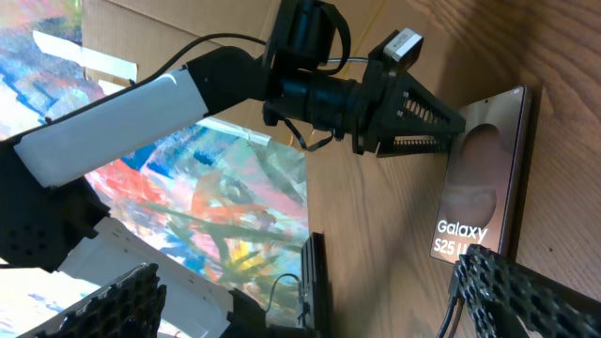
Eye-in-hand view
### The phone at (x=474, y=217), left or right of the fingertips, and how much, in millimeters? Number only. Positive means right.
+155

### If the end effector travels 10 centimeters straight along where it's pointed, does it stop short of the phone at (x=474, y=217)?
Yep.

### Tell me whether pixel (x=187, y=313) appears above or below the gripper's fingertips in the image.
Below.

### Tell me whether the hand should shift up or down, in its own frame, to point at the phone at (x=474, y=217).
down

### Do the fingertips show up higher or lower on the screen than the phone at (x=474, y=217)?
Lower.

